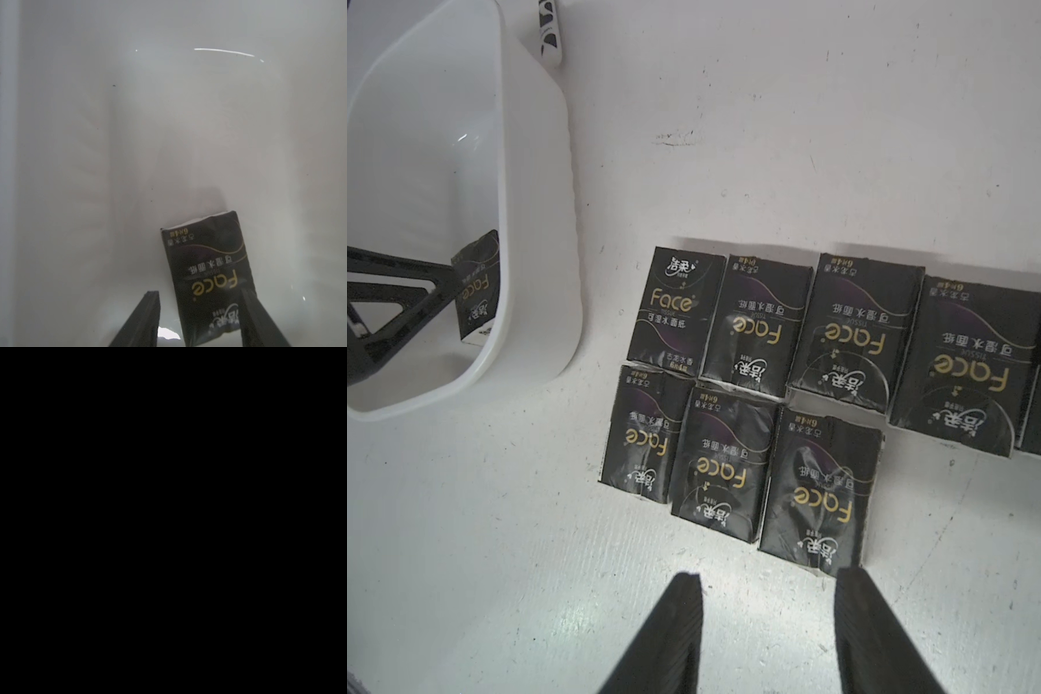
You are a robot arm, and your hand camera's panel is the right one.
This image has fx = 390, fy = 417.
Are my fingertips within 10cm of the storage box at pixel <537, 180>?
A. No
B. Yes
A
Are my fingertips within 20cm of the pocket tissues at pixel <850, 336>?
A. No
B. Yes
B
